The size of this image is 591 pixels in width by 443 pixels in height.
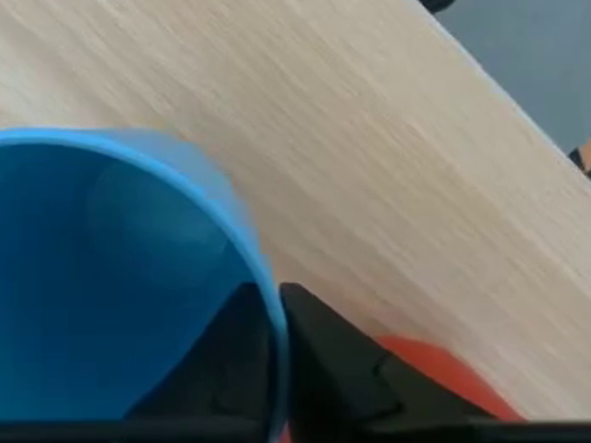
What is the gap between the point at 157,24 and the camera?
0.18 metres

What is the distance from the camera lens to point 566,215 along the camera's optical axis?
20.7 centimetres

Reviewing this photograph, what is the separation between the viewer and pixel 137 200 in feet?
0.55

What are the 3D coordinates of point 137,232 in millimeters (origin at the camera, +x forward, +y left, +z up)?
(170, 50, -3)

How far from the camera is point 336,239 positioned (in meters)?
0.20

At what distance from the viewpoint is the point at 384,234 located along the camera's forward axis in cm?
20.1

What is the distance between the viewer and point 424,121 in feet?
0.64

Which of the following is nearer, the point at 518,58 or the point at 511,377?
the point at 511,377

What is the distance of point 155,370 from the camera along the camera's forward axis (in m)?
0.14

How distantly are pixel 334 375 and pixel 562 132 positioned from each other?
4.158 ft

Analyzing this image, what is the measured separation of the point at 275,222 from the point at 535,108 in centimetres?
112.8

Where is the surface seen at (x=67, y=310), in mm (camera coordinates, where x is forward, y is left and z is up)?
(146, 63, -25)

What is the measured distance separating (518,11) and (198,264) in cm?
116.7

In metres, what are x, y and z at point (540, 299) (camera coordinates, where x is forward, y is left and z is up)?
(0.211, -0.087, -0.028)

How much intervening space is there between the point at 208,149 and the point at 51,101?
5.7 cm

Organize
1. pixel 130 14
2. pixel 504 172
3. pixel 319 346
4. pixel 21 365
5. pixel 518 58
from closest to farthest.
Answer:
pixel 319 346, pixel 21 365, pixel 130 14, pixel 504 172, pixel 518 58

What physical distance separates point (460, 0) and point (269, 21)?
3.518 ft

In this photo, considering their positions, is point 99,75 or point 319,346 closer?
point 319,346

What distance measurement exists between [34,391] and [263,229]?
97 mm

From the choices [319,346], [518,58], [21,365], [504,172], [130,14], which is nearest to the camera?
[319,346]

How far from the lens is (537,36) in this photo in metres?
1.16

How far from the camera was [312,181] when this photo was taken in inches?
7.68

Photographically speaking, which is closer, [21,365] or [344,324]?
[344,324]
